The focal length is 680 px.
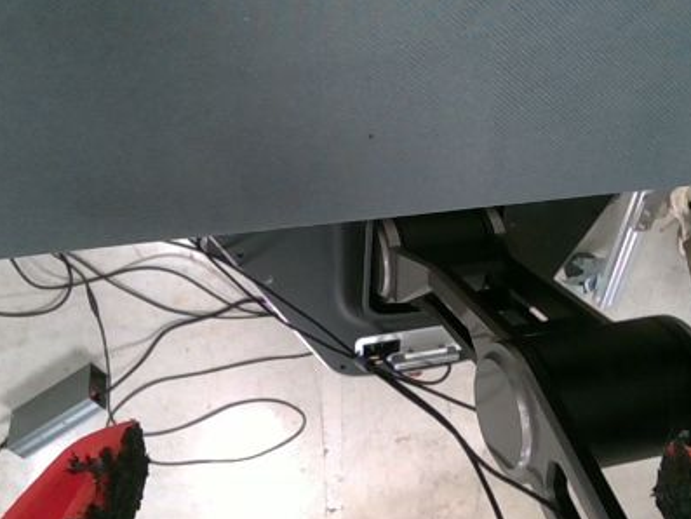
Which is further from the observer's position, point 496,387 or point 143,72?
point 496,387

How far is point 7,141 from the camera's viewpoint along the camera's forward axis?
0.188 m

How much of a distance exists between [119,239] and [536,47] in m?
0.143

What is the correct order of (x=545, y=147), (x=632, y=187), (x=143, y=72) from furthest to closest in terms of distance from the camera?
1. (x=632, y=187)
2. (x=545, y=147)
3. (x=143, y=72)

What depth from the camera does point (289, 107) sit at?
0.668 feet

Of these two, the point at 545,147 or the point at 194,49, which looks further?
the point at 545,147

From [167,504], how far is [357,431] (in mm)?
503

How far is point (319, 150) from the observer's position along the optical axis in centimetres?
21.5

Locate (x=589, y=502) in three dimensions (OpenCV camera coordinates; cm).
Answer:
(17.2, 17.1, 47.0)

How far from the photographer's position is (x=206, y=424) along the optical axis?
1.518 meters

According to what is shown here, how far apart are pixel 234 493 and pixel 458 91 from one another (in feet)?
5.348

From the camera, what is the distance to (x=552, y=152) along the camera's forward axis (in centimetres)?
23.7

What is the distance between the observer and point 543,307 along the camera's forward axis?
756 mm

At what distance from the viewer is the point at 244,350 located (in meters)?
1.427

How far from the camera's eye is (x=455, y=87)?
0.701 ft

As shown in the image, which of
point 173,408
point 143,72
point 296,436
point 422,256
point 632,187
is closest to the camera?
point 143,72

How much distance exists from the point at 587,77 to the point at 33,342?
4.122 feet

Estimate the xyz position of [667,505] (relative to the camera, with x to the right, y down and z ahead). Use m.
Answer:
(0.046, 0.035, 0.095)

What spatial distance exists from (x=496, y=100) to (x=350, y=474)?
5.401ft

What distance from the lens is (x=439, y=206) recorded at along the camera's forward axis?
23.9cm

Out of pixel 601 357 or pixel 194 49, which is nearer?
pixel 194 49

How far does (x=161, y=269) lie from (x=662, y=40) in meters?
1.138

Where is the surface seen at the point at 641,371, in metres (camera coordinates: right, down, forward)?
(0.244, 0.093, 0.556)
